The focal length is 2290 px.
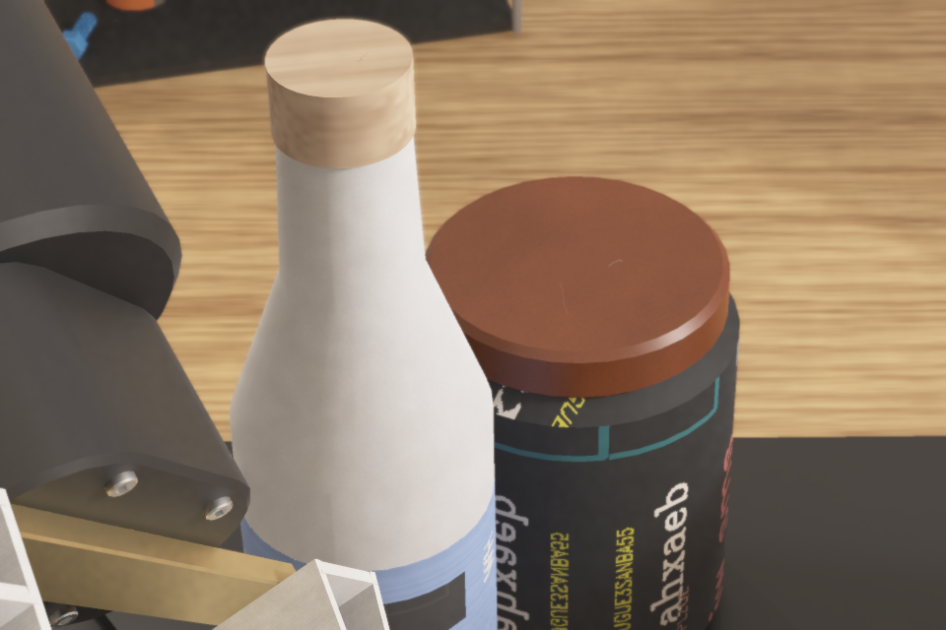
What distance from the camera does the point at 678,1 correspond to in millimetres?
2293

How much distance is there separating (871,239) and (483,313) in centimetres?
143.8

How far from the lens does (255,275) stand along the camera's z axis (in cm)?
194.9

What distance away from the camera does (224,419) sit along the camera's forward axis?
180.1cm

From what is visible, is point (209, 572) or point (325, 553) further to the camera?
point (325, 553)

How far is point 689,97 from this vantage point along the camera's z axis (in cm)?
215.4

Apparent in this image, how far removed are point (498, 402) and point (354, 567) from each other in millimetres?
82

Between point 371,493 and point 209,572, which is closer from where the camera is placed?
point 209,572

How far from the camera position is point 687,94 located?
2159 millimetres

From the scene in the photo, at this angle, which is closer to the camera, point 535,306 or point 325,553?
point 325,553

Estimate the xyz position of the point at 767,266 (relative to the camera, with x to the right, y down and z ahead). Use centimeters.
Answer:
(25.0, -4.1, 194.5)

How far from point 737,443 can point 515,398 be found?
0.159 metres

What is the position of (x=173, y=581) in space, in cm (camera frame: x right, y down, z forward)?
(-4.9, 4.4, 37.7)

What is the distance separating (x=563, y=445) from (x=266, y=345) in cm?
10.6

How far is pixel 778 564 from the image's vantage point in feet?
2.210

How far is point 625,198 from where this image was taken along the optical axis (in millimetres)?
615

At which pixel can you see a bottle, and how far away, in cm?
(363, 349), 48.7 cm

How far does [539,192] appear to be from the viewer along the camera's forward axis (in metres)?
0.618
